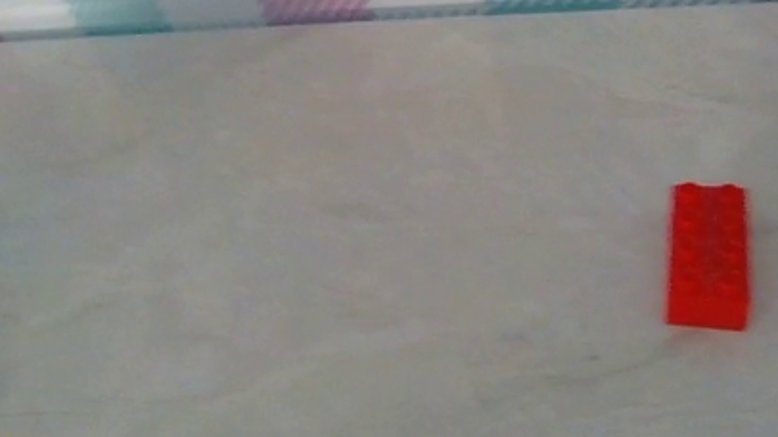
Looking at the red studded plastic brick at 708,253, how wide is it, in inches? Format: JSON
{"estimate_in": 1.2}
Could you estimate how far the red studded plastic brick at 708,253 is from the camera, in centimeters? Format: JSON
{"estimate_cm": 30.7}
